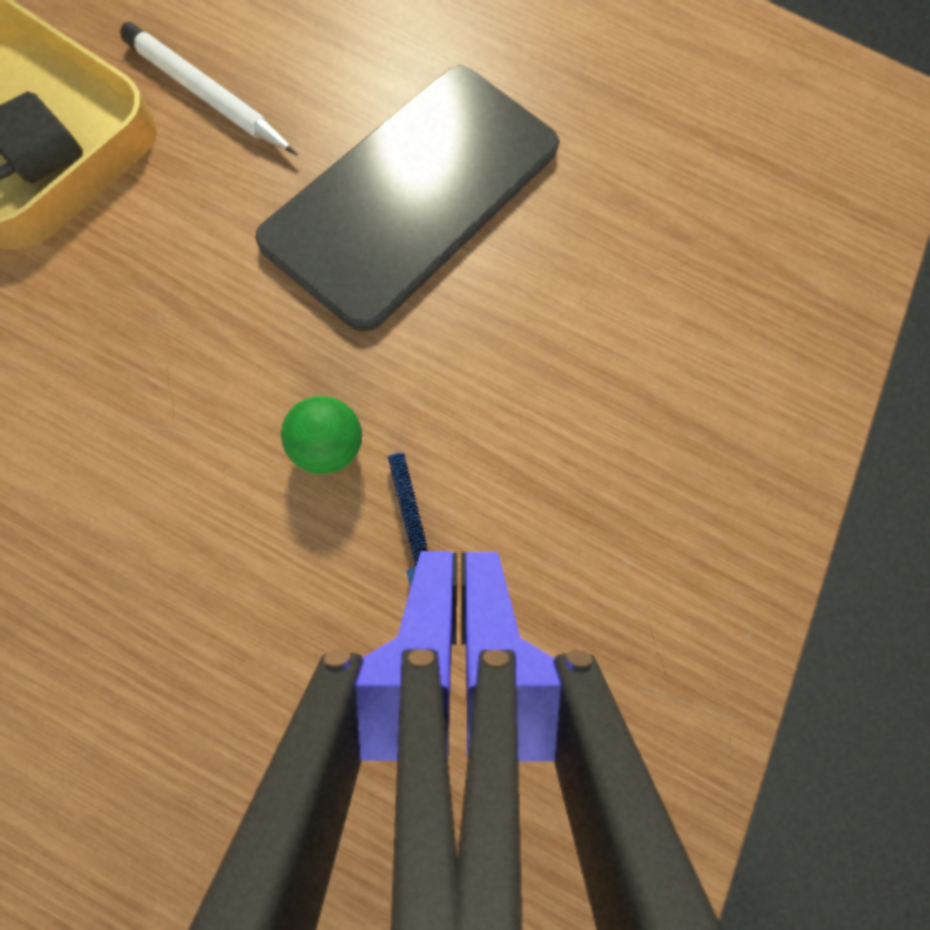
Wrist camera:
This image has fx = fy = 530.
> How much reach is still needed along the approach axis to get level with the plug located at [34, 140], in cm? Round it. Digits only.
14
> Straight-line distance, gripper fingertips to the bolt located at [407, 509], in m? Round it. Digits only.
0.07
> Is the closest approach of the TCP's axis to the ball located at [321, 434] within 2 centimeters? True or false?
false
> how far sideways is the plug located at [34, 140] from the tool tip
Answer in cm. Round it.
left: 19
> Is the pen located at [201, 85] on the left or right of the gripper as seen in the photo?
left
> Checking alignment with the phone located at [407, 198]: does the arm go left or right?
left
